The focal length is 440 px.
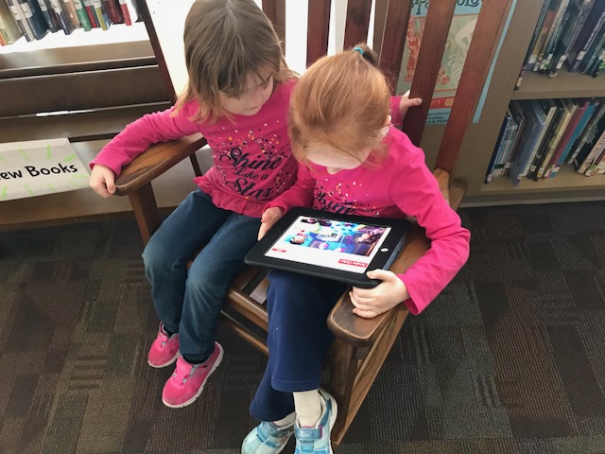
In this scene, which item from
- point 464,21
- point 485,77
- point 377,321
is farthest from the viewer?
point 464,21

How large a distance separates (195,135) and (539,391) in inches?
40.7

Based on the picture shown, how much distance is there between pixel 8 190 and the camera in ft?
4.17

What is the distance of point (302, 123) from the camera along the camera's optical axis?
0.65 metres

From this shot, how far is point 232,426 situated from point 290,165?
0.65 m

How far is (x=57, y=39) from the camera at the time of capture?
124 cm

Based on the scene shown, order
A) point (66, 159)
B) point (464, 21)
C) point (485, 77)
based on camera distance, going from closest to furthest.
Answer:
1. point (485, 77)
2. point (464, 21)
3. point (66, 159)

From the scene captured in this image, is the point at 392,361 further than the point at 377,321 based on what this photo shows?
Yes

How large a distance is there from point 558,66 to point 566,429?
93cm

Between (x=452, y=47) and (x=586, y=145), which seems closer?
(x=452, y=47)

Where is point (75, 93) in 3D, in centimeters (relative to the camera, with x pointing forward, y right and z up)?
(119, -62, 37)

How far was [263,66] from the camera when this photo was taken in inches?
28.7

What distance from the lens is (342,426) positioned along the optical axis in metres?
0.90

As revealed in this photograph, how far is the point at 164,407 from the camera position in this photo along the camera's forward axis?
110 cm

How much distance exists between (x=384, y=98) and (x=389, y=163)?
0.45 feet

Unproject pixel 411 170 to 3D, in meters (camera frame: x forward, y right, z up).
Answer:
(0.73, 0.18, 0.09)

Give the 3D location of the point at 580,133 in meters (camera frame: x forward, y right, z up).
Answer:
(1.33, 0.85, 0.28)

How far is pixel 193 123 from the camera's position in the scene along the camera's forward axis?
900 millimetres

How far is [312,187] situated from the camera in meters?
0.90

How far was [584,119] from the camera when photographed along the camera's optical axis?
128 centimetres

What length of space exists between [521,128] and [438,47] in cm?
66

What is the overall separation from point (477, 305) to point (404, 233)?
682 millimetres

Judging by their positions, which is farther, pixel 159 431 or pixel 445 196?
pixel 159 431
